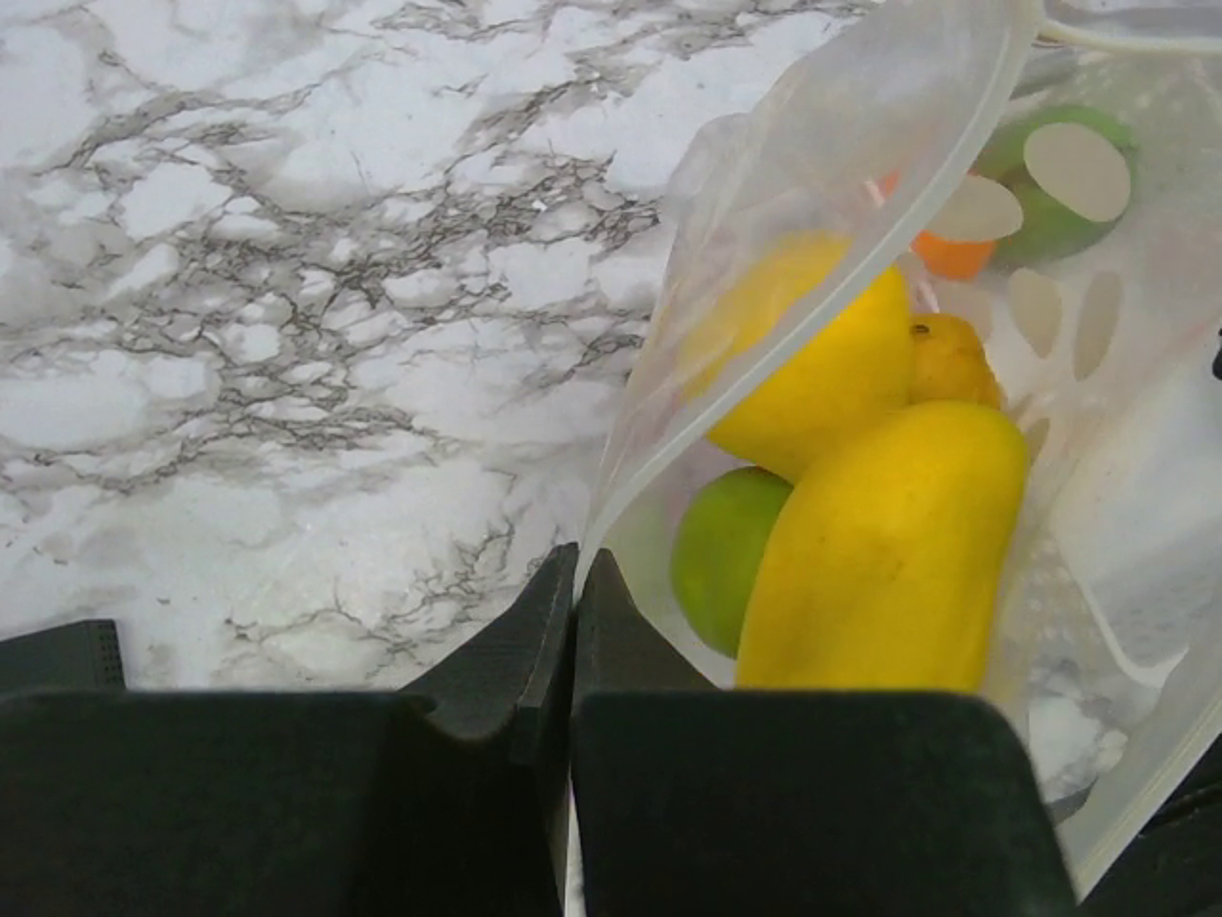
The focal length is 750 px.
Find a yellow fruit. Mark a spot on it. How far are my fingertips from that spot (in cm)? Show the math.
Where the fingertips would meet: pixel (583, 562), depth ≈ 14.9 cm
Yellow fruit: pixel (881, 568), depth ≈ 18.7 cm
Ahead = object depth - fingertip depth = 18.7 - 14.9 = 3.8 cm
Right of the fingertips ≈ 7.3 cm
Down from the fingertips ≈ 0.6 cm
Distance = √(ahead² + right² + down²) = √(3.8² + 7.3² + 0.6²) = 8.3 cm
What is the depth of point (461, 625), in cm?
37.9
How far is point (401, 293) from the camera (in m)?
0.411
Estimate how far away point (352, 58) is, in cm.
43.6
